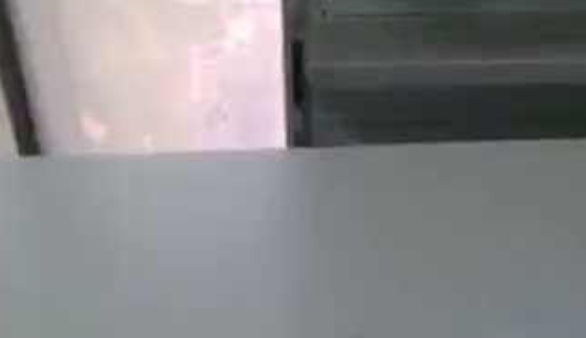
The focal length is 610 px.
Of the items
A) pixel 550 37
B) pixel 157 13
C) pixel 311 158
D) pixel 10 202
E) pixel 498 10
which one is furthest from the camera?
pixel 157 13

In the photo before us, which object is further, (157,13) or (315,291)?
(157,13)

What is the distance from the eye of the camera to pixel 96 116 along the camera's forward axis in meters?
1.703

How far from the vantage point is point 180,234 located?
32.5cm

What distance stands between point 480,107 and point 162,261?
123.4cm

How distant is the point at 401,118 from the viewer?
1428mm

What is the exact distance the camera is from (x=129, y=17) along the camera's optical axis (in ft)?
5.247

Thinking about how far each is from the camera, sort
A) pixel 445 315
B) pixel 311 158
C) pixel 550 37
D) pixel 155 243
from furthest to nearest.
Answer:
pixel 550 37
pixel 311 158
pixel 155 243
pixel 445 315

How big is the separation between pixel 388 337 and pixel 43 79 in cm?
161.5

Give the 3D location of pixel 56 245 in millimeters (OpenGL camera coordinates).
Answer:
(-121, -40, -318)

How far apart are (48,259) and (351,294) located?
0.500ft

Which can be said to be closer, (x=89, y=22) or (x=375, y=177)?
(x=375, y=177)

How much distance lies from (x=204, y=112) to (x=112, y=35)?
0.293 metres

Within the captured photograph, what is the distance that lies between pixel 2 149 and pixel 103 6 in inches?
20.16

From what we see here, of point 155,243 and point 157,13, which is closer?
point 155,243

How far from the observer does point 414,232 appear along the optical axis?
31.4 cm

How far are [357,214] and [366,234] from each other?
0.073ft

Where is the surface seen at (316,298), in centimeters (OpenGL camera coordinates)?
(1.1, -5.8, -26.5)

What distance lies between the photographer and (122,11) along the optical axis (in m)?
1.597

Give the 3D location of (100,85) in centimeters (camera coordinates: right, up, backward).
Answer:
(-50.3, 21.3, -167.0)

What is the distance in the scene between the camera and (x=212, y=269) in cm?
29.1

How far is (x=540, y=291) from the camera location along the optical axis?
262 millimetres

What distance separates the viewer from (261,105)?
166.3cm
